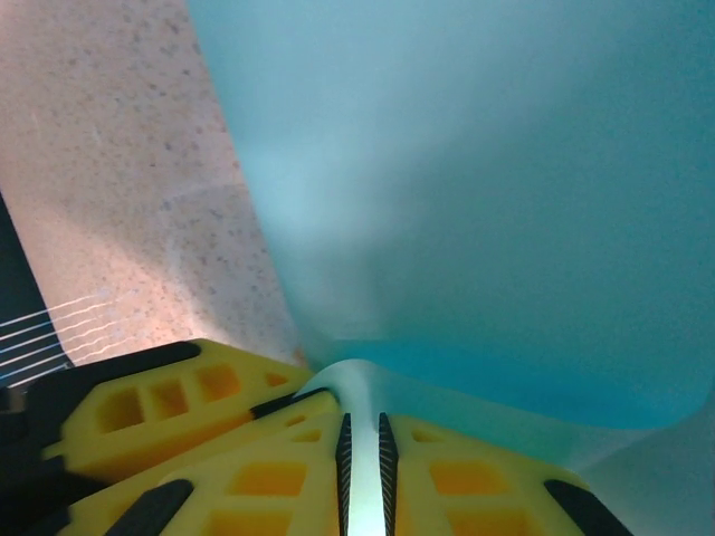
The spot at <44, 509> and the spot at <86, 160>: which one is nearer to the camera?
In this photo, of the spot at <44, 509> and the spot at <86, 160>, the one closer to the camera is the spot at <44, 509>.
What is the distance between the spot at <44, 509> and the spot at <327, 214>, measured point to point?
The spot at <44, 509> and the spot at <327, 214> sit about 8.8 centimetres from each other.
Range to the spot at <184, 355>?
The depth of the spot at <184, 355> is 11.6 centimetres.
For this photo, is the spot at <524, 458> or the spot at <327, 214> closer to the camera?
Of the spot at <327, 214> and the spot at <524, 458>, the one nearer the lens is the spot at <524, 458>.
